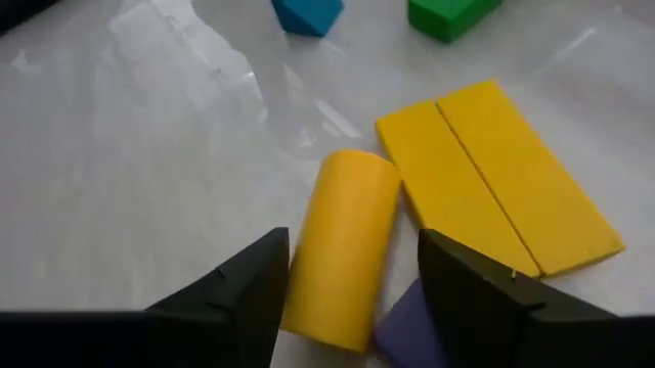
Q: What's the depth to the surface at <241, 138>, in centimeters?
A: 17.1 centimeters
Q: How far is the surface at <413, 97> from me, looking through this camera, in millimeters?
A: 154 millimeters
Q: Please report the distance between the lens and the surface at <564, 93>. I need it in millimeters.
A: 134 millimeters
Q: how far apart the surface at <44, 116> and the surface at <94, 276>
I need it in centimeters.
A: 15.5 centimeters
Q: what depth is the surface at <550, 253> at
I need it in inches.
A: 3.8 inches
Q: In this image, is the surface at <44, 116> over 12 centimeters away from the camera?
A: yes
